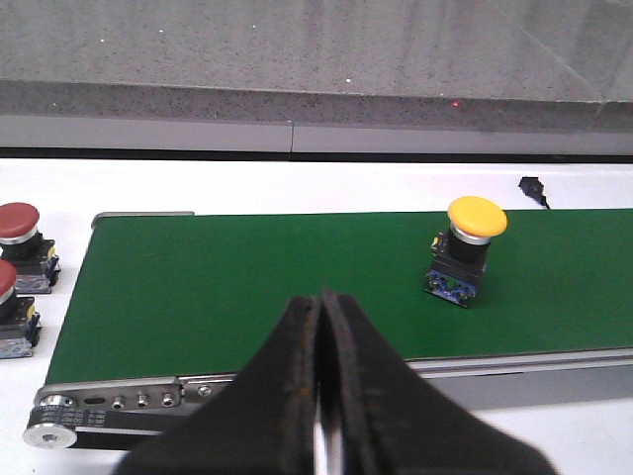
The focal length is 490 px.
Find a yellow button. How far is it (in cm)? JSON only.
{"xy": [476, 215], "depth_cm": 33.3}
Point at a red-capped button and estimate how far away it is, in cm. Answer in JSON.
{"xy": [18, 217], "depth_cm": 38.3}
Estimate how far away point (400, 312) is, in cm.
35.2
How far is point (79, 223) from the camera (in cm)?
49.0
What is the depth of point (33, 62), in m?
0.532
